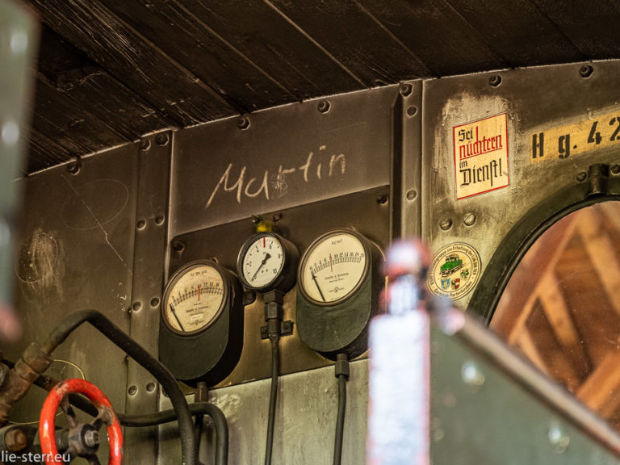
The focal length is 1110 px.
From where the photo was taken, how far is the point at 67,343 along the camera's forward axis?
9.95ft

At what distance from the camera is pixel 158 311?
297 cm

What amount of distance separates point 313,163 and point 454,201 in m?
0.43

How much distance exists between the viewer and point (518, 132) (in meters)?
2.61

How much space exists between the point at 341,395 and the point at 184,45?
36.5 inches

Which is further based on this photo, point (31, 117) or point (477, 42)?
point (31, 117)

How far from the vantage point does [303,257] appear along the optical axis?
2791 mm

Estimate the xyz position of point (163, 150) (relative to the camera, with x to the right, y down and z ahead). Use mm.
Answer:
(-408, -228, 3107)

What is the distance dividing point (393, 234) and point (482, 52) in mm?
482

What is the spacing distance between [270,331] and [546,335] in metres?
0.70

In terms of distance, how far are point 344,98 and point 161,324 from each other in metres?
0.77

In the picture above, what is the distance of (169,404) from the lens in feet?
9.28

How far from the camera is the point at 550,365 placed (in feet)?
7.90

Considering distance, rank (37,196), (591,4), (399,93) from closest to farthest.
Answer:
(591,4)
(399,93)
(37,196)

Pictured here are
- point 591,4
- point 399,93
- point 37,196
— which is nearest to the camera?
point 591,4

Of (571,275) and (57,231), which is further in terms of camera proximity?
(57,231)

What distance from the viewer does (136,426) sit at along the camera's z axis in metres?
2.80

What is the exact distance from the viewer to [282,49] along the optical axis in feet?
8.87

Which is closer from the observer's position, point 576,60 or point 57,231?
point 576,60

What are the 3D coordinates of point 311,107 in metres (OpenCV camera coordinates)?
(0.00, -0.33, 2.92)

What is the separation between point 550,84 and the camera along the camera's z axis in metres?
2.60

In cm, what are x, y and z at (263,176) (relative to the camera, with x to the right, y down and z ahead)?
(-12, -15, 296)

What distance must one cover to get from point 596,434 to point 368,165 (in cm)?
190
